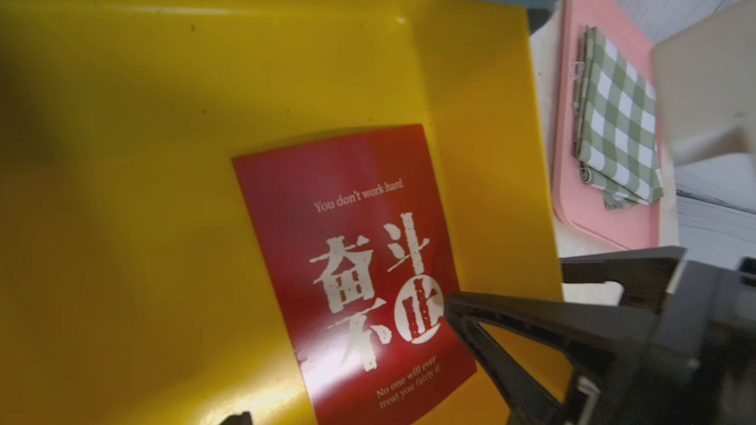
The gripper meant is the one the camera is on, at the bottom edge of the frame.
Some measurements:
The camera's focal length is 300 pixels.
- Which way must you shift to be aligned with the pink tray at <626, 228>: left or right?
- Going by the photo, right.
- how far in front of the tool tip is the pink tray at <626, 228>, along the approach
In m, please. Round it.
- 0.29 meters.
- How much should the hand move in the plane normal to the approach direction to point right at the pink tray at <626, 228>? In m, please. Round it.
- It's 0.33 meters to the right and 0.06 meters down.
